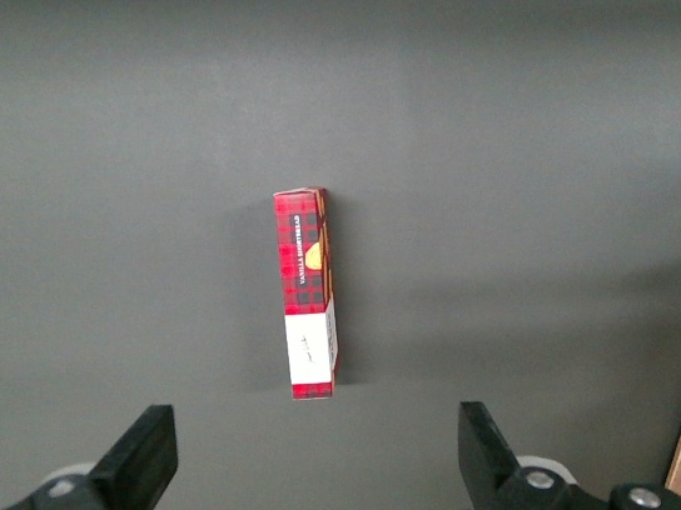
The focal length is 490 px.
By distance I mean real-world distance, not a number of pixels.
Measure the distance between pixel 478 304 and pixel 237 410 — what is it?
1.034 ft

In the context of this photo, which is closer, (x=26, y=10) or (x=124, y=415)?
(x=26, y=10)

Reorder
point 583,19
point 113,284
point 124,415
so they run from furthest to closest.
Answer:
point 124,415, point 113,284, point 583,19

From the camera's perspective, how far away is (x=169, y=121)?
20.98 inches

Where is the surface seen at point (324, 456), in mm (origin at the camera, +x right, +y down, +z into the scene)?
(-19, 249, 600)

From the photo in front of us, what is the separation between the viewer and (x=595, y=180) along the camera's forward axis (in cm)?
52.9

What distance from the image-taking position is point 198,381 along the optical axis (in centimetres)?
58.7

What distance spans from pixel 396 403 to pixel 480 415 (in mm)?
479

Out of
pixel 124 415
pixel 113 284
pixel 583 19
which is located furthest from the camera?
pixel 124 415

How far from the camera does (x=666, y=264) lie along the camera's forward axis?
1.784 feet

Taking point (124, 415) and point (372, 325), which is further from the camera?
point (124, 415)

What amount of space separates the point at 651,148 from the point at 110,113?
59.4 cm

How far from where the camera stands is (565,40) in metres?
0.505

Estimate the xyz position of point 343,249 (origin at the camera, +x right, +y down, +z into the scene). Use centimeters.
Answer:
(0.4, -0.6, 55.3)

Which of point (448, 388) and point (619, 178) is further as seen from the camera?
point (448, 388)

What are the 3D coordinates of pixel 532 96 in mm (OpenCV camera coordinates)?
(207, -170, 516)

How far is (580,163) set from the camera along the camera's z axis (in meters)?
0.526

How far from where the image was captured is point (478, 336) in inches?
22.29

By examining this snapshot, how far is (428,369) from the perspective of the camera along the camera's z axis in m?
0.577

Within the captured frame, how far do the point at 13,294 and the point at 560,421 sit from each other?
2.193 ft

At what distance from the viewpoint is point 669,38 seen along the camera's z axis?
502 millimetres

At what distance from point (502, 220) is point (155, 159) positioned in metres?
0.392

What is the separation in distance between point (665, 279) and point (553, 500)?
1.855ft
